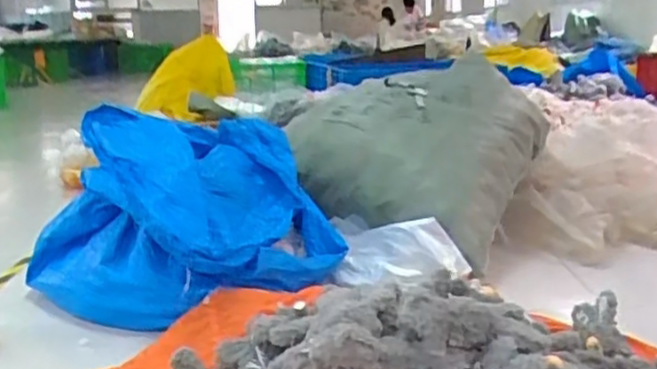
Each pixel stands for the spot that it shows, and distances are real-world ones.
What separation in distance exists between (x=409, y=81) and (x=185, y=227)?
90.7 centimetres

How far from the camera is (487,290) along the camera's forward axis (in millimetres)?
1280

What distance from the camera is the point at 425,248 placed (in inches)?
78.07

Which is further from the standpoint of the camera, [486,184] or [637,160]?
[637,160]

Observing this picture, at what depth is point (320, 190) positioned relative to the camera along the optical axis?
2239 mm

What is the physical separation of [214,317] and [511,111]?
1.078m

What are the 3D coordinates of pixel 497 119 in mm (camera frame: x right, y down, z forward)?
(502, -194, 2043)

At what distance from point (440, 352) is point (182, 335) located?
2.505 feet

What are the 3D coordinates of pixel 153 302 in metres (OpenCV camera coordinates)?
(-0.432, 0.290, 1.695)

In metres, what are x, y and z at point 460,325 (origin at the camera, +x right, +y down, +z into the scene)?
(0.198, 0.211, 1.033)

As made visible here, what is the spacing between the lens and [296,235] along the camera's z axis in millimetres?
1901

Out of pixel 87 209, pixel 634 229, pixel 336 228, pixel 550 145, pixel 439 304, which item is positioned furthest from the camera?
pixel 550 145

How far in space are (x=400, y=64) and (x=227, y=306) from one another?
161.6cm

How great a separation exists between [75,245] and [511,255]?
125.2 cm

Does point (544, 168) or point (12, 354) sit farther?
point (544, 168)

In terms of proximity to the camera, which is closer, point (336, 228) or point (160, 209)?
point (160, 209)

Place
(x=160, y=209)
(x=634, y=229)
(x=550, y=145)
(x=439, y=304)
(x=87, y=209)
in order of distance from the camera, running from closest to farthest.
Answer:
(x=439, y=304) → (x=160, y=209) → (x=87, y=209) → (x=634, y=229) → (x=550, y=145)

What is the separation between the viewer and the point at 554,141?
263.9 centimetres

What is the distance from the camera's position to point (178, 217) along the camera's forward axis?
1649 mm

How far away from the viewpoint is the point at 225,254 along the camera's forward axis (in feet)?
5.456

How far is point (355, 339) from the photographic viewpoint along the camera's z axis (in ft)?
3.176

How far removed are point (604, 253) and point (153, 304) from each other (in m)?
1.397

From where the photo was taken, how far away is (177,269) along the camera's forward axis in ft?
5.446
